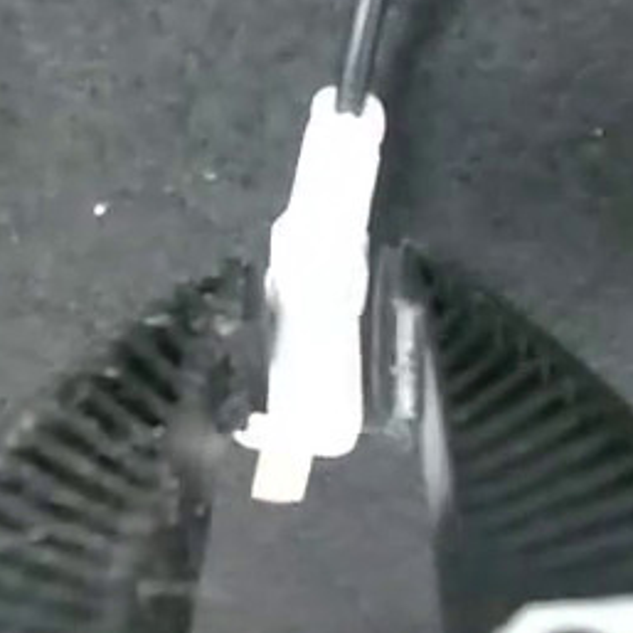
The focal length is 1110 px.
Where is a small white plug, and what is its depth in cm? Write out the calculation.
Pixel: (316, 279)
Edge pixels: (267, 290), (362, 305)
Size in pixels = √((362 - 267)² + (305 - 290)²) = 96 px
True size ≈ 1.1 cm
Depth = focal length · true size / size in pixels = 1110 · 1.1 / 96 = 12.7 cm
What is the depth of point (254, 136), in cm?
12.4
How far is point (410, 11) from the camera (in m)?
0.117
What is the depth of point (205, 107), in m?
0.123
